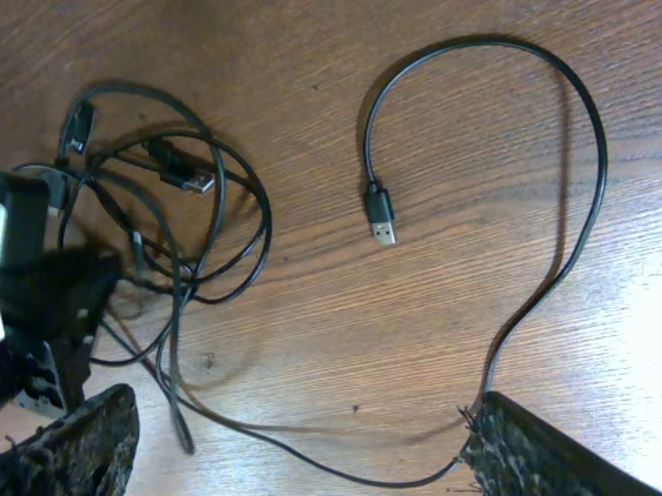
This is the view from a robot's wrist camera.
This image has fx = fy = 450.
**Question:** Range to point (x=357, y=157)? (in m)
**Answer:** 0.241

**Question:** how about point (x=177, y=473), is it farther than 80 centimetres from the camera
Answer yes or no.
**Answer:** No.

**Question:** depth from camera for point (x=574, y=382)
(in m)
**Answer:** 0.258

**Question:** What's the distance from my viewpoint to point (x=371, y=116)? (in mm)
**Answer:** 227

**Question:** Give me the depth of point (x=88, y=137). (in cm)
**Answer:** 27.4

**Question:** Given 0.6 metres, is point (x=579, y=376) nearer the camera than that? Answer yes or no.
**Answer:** Yes.

